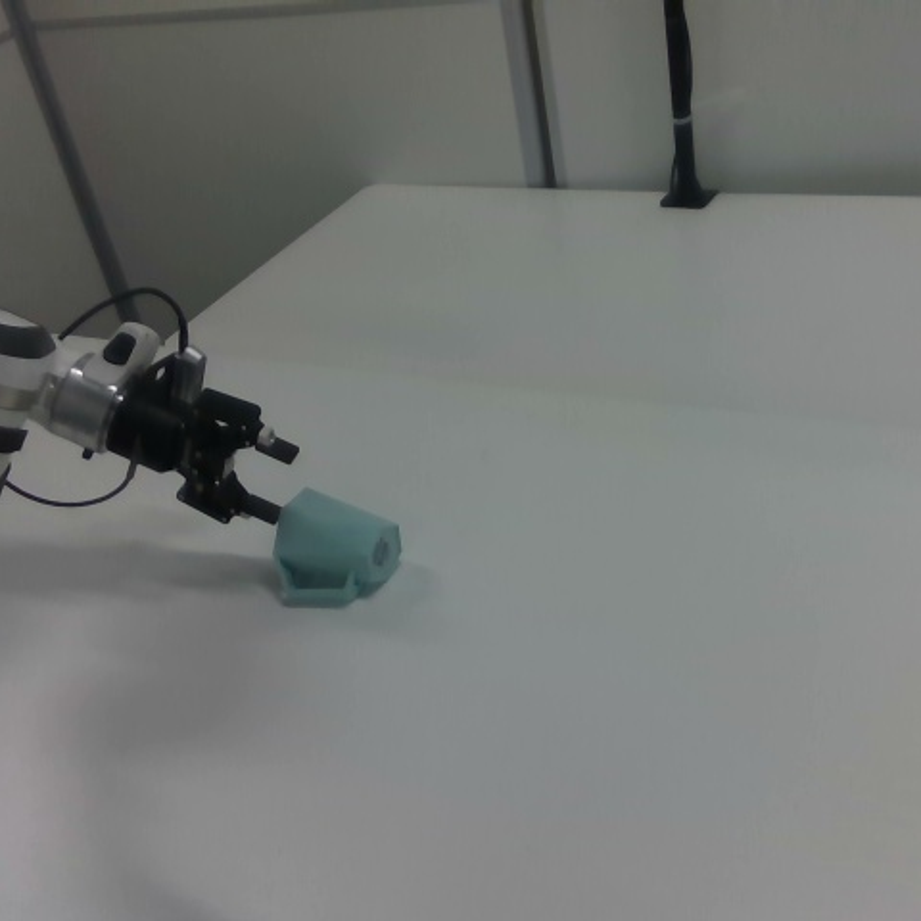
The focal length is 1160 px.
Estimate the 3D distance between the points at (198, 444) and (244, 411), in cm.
6.1
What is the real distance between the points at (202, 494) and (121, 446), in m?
0.10
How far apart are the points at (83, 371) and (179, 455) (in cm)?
11.9
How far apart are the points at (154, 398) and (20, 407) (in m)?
0.12
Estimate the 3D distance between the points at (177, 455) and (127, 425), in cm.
5.9
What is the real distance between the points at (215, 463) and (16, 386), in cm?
19.5
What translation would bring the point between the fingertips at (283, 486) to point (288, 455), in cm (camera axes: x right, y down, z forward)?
1.3, -3.0, -3.7
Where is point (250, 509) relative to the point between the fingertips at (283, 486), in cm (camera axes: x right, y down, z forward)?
-3.7, 2.4, 2.3
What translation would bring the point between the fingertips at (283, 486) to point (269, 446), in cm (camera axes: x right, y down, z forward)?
-0.4, -3.9, -4.2
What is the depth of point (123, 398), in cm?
111.4
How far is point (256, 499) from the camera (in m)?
1.18
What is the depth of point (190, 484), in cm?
117.2
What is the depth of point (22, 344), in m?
1.03
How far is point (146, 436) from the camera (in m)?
1.10
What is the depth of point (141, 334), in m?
1.11
